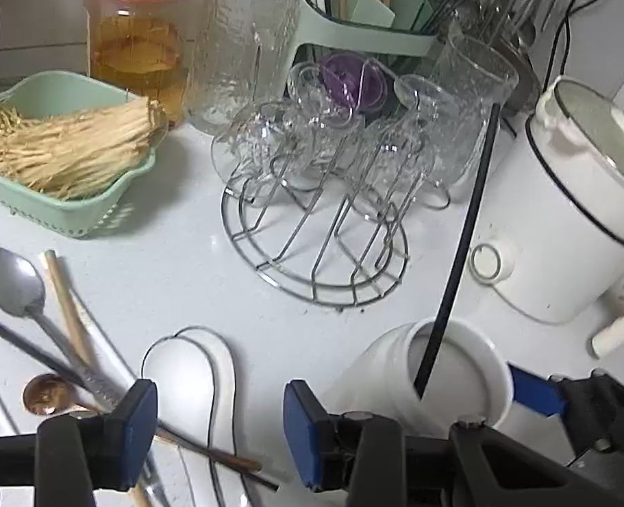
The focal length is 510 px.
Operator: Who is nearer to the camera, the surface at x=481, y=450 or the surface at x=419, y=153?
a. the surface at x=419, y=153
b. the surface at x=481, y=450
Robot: b. the surface at x=481, y=450
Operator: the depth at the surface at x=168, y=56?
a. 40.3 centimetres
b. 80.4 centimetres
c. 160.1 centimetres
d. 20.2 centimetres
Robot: a. 40.3 centimetres
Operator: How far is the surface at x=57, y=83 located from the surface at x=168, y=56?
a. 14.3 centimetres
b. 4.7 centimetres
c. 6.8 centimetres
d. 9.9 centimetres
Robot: d. 9.9 centimetres
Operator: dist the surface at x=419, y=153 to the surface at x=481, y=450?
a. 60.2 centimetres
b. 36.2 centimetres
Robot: b. 36.2 centimetres
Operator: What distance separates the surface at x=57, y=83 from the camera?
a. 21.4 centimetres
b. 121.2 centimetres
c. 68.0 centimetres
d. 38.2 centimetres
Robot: d. 38.2 centimetres
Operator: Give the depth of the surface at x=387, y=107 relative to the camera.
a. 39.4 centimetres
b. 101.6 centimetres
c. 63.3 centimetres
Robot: a. 39.4 centimetres
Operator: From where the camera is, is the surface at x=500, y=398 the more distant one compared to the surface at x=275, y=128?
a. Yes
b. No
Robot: b. No
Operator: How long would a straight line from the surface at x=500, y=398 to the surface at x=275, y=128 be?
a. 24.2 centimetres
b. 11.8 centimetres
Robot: a. 24.2 centimetres
